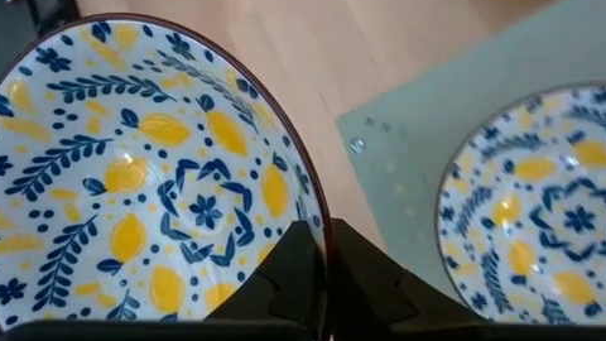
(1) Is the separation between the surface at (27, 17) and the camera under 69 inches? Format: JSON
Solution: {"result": false}
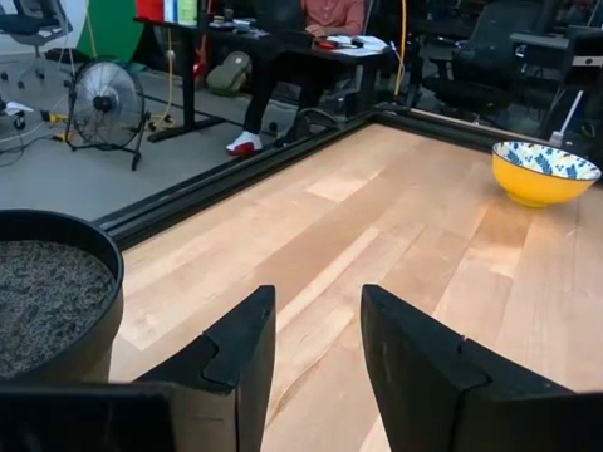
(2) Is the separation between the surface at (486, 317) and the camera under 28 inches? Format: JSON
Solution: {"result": true}
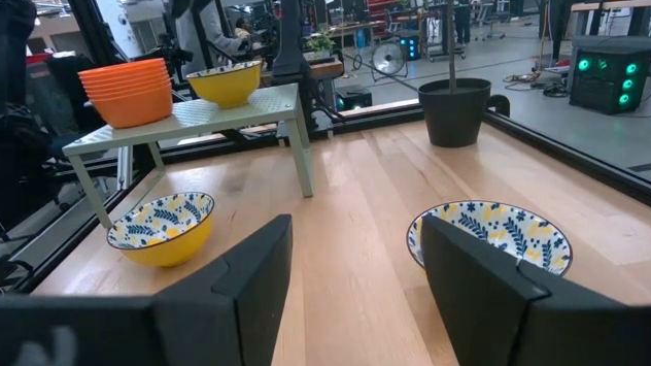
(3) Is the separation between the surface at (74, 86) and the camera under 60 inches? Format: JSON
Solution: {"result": false}
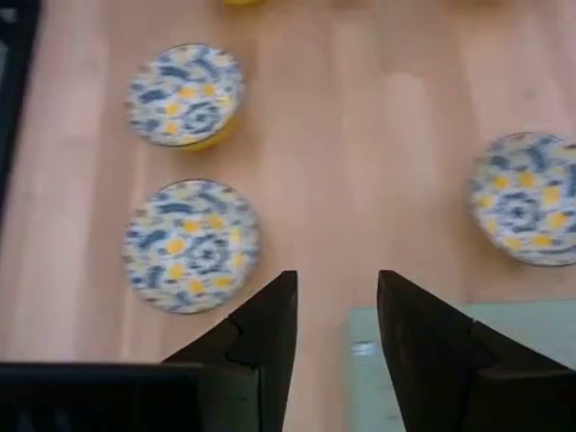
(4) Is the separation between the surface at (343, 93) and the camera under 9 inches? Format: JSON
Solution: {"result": false}
